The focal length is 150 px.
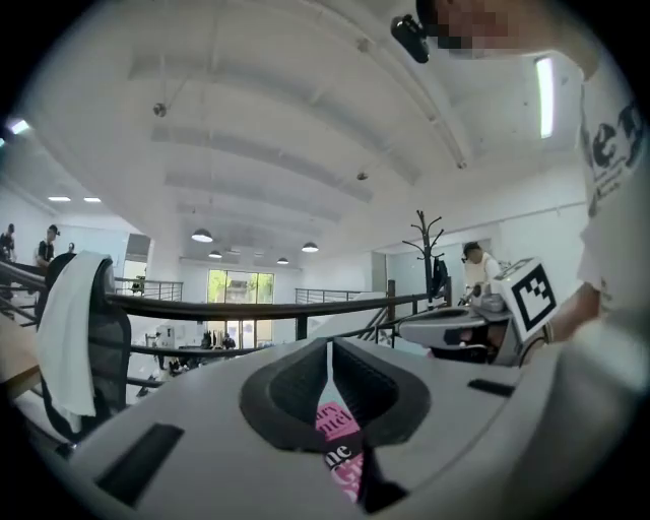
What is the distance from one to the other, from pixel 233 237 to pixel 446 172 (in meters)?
7.234

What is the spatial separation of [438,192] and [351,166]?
78.96 inches

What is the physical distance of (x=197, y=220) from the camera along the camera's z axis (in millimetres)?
4316

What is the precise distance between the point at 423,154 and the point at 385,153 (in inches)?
31.38

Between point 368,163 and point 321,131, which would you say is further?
point 368,163

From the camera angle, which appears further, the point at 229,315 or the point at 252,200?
the point at 252,200

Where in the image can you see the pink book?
[342, 447]

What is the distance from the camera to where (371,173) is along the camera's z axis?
3250mm

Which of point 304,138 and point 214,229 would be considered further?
point 214,229

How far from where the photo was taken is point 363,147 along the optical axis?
238.0 cm

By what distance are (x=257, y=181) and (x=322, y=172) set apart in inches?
66.00

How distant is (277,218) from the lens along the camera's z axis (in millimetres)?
5183

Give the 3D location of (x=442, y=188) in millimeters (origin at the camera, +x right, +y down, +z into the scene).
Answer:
(2496, -1551, 2673)

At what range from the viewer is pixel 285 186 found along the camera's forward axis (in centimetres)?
375.5

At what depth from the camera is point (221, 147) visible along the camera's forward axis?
2296 mm

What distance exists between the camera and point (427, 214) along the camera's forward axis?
2.948 m

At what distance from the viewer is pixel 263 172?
3199mm

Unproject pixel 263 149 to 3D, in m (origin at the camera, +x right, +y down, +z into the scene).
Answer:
(-1.319, -2.289, 2.637)
